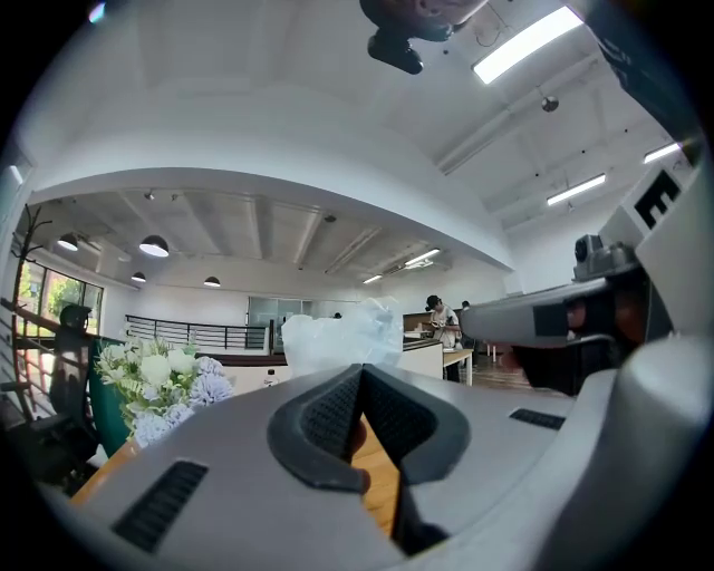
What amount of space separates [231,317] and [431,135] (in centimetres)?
682.6

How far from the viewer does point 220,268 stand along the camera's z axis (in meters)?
4.711

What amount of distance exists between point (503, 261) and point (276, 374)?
13.144 feet

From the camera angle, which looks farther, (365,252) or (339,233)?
(365,252)

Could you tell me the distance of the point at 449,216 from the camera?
192.0cm

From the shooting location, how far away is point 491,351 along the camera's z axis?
11.960ft

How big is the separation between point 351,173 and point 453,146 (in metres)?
1.901

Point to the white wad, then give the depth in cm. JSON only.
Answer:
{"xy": [333, 339], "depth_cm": 12.4}

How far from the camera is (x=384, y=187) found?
1456mm

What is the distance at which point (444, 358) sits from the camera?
157.5 centimetres

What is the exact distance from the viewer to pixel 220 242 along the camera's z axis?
408.2 centimetres

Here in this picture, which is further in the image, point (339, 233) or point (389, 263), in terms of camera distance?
point (389, 263)

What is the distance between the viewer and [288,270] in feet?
19.132

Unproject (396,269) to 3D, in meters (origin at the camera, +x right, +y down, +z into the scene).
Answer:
(1.250, -0.483, 5.287)

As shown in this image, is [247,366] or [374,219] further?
[374,219]

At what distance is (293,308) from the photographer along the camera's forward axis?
5954 millimetres

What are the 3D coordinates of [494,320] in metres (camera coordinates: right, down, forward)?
(0.078, 0.021, 0.079)

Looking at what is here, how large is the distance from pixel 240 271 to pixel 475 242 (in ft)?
21.051
